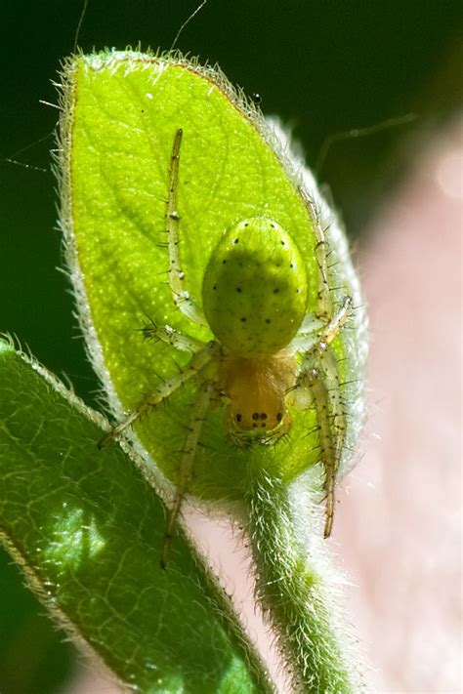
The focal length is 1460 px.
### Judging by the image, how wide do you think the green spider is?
0.8 cm

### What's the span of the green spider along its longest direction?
1.4 cm

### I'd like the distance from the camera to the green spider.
4.7 cm

